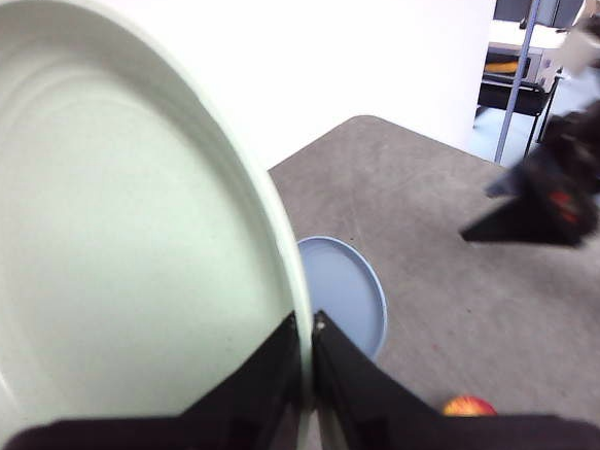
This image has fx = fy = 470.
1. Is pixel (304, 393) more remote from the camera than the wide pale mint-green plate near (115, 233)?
no
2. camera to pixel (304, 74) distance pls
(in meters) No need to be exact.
1.02 m
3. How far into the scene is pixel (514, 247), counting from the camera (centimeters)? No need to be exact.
83 cm
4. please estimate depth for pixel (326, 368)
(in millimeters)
97 mm
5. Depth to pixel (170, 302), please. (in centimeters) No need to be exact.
16 cm
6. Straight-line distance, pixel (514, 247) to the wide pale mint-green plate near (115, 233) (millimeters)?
802 mm
